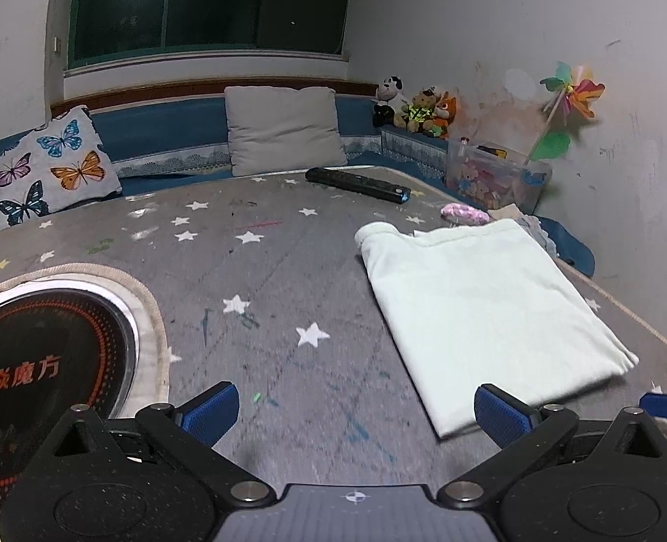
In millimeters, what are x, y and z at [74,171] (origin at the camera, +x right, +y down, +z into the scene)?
(-1088, -432, 1208)

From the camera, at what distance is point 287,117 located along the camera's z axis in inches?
68.08

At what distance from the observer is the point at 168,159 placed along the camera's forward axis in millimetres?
1636

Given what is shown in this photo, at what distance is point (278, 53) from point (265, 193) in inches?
93.52

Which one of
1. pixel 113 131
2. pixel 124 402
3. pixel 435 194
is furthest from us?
pixel 113 131

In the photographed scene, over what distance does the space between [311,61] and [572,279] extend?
2.67 m

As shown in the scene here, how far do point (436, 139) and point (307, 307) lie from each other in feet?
5.64

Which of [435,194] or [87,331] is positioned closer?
[87,331]

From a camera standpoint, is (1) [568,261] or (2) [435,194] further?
(1) [568,261]

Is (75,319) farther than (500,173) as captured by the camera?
No

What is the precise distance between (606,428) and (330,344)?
0.20 metres

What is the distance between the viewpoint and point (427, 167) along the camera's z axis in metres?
1.79

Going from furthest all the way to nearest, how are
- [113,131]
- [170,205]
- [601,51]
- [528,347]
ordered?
[113,131]
[601,51]
[170,205]
[528,347]

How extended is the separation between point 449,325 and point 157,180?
65.42 inches

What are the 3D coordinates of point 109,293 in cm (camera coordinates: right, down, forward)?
(-20.4, 1.7, 28.8)

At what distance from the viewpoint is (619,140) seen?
1050 millimetres

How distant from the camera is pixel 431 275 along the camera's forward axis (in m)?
0.31

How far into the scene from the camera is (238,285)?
1.010ft

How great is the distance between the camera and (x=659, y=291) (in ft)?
3.31

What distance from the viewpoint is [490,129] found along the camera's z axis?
1.64 metres

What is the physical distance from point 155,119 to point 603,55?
6.657 ft

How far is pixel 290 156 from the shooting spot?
1751 mm

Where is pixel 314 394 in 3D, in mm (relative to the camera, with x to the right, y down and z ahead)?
(-12, 74, 214)
